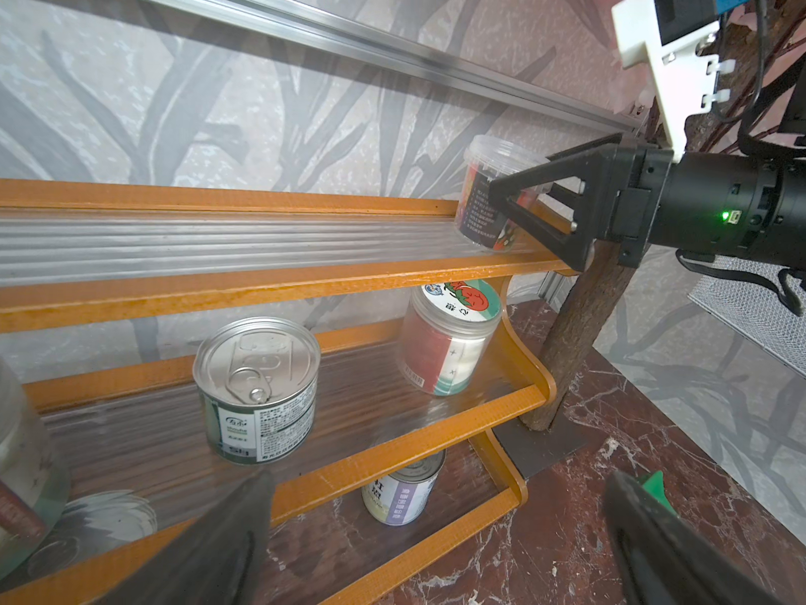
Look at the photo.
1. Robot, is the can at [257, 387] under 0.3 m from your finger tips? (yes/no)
Yes
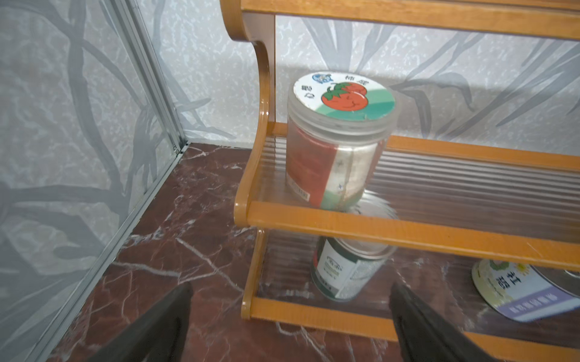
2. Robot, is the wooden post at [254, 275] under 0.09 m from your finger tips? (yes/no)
No
